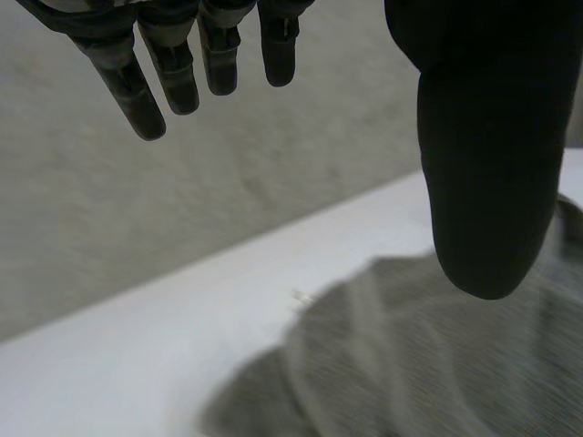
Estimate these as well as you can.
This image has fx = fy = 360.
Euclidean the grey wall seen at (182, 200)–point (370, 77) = 476 mm
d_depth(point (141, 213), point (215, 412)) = 321 mm
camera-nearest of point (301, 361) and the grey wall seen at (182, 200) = point (301, 361)
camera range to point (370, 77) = 775 mm
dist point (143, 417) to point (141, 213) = 388 mm
